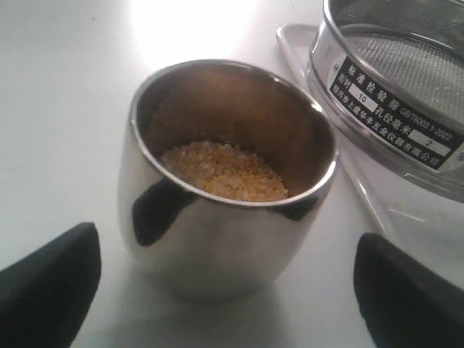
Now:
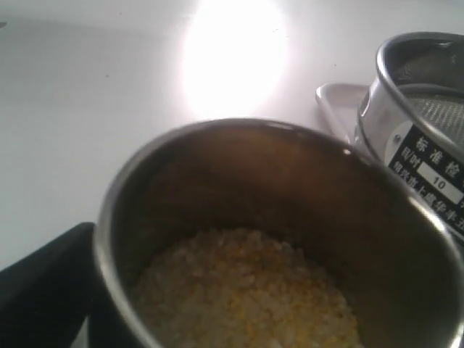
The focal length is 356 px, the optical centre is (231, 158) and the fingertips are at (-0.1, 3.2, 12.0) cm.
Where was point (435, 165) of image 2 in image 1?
[360, 85]
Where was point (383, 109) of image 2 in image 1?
[327, 45]
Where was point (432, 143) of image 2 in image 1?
[358, 69]
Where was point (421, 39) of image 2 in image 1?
out of view
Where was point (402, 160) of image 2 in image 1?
[338, 83]
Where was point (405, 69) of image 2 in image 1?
[349, 11]
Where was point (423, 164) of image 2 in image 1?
[352, 85]
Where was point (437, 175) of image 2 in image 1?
[361, 92]
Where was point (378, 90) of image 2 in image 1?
[324, 29]
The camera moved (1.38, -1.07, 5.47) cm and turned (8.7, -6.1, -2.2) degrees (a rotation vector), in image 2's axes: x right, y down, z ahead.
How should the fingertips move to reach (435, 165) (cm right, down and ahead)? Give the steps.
Same point in image 1: (360, 85)
Lens distortion: small
Without the rotation = (360, 85) rotated by (-8.7, 6.1, 2.2) degrees = (404, 144)
Parallax in x = 404 - 435 = -31 px
Pixels from centre = 404 - 231 = 173 px
Depth = (focal length * move right - pixels from centre * move ahead) / parallax = (356 * 1.38 - 173 * 5.47) / (-31) = (491.28 - 946.31) / (-31) = -455.03 / (-31) = 14.7 cm
Right of the camera = (x - centre x) * depth / focal length = (435 - 231) * 14.7 / 356 = 8.4 cm
Down from the camera = (y - centre y) * depth / focal length = (165 - 158) * 14.7 / 356 = 0.3 cm
From the fingertips = (right, down, depth) - fingertips = (8.4, 0.3, 14.7) - (-0.1, 3.2, 12.0) = (8.5, -2.9, 2.7) cm
Between the fingers? no
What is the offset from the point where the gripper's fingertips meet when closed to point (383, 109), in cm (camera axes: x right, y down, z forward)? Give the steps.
Same point in image 1: (327, 45)
Lens distortion: small
Without the rotation = (327, 45) rotated by (-8.7, 6.1, 2.2) degrees = (368, 104)
Parallax in x = 368 - 383 = -15 px
Pixels from centre = 368 - 231 = 137 px
Depth = (focal length * move right - pixels from centre * move ahead) / parallax = (356 * 1.38 - 137 * 5.47) / (-15) = (491.28 - 749.39) / (-15) = -258.11 / (-15) = 17.2 cm
Right of the camera = (x - centre x) * depth / focal length = (383 - 231) * 17.2 / 356 = 7.3 cm
Down from the camera = (y - centre y) * depth / focal length = (109 - 158) * 17.2 / 356 = -2.4 cm
From the fingertips = (right, down, depth) - fingertips = (7.3, -2.4, 17.2) - (-0.1, 3.2, 12.0) = (7.4, -5.6, 5.2) cm
Between the fingers? no
